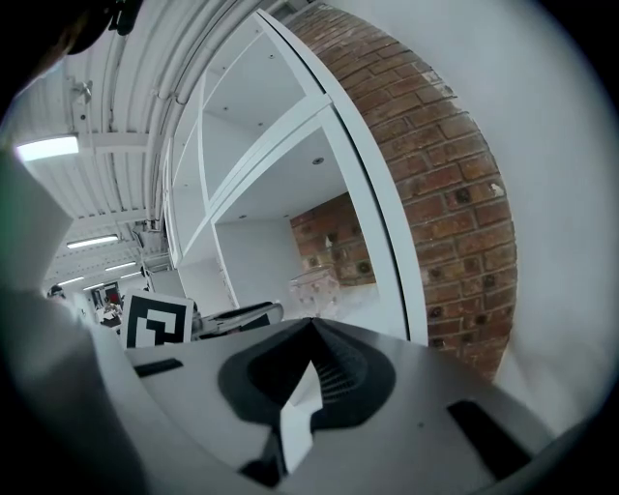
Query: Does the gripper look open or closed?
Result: It's hard to tell from this view, because the fingertips can't be made out clearly.
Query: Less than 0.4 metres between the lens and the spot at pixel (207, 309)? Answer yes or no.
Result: No.
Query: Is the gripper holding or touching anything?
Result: I can't tell for sure, but a thin white piece is visible at the dark middle part of the gripper.
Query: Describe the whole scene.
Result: A fisheye view shows white-framed shelving beside a brick wall, with a pale, see-through-looking object on a lower shelf. Strip lights hang from a white ribbed ceiling on the left, and a black and white square marker is visible below them. Grey and black gripper parts fill the bottom of the view.
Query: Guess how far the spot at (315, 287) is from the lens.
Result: Around 0.226 metres.
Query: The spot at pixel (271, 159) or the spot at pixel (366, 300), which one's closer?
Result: The spot at pixel (271, 159), I think.
